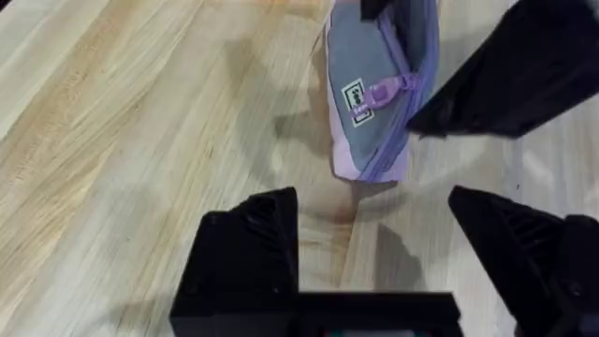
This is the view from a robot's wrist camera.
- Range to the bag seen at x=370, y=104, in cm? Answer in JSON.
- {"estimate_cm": 28.9}
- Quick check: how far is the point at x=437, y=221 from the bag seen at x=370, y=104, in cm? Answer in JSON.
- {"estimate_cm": 13.0}
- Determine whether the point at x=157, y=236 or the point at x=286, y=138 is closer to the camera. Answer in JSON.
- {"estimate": "point at x=157, y=236"}
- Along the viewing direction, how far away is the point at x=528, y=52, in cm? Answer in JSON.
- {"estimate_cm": 16.1}
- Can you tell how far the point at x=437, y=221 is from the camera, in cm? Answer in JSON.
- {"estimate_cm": 32.1}
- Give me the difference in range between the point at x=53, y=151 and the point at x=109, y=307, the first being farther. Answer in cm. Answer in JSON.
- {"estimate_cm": 4.2}
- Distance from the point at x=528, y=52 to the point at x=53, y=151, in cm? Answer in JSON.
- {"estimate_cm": 35.4}
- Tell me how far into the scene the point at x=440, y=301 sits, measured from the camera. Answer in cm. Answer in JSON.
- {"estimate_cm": 9.3}
